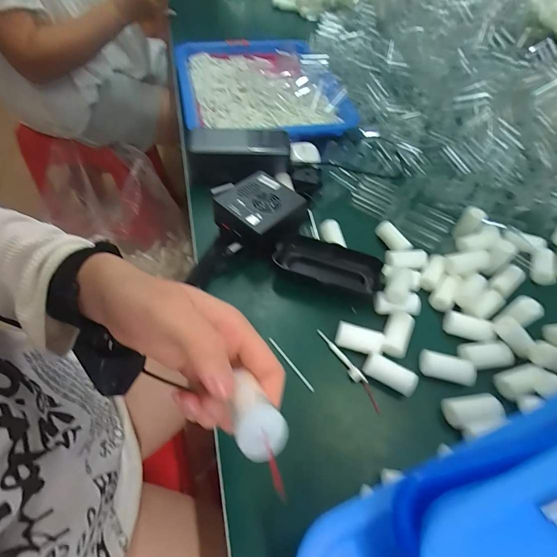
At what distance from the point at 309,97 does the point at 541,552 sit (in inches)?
23.62

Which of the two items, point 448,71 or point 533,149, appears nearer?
point 533,149

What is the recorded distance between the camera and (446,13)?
0.823 meters

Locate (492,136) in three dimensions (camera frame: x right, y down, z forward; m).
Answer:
(0.324, -0.215, 0.498)

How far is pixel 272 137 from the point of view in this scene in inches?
17.65

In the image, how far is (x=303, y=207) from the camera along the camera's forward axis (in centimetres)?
37.5

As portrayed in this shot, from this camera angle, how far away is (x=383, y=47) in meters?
0.733

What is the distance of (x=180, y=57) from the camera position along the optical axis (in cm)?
56.9

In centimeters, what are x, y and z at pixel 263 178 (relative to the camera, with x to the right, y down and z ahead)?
(-1.7, -11.4, 37.5)

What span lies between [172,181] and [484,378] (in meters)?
1.341

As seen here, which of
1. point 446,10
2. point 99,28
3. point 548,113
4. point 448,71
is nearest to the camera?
point 548,113

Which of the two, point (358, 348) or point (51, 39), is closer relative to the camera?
point (358, 348)

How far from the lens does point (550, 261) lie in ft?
1.243

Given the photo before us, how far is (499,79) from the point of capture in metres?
0.562

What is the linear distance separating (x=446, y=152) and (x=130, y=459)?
1.946 feet

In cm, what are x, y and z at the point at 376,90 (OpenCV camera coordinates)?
(16.3, -31.3, 54.7)

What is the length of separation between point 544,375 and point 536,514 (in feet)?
0.499

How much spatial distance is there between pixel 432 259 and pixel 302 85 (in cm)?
36.9

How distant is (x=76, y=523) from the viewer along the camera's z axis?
0.893 ft

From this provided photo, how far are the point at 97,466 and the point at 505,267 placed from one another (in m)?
0.484

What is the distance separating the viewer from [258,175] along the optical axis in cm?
37.5

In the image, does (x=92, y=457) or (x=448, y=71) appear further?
(x=448, y=71)

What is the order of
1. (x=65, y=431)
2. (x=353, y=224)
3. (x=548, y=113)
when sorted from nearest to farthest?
(x=65, y=431) < (x=353, y=224) < (x=548, y=113)
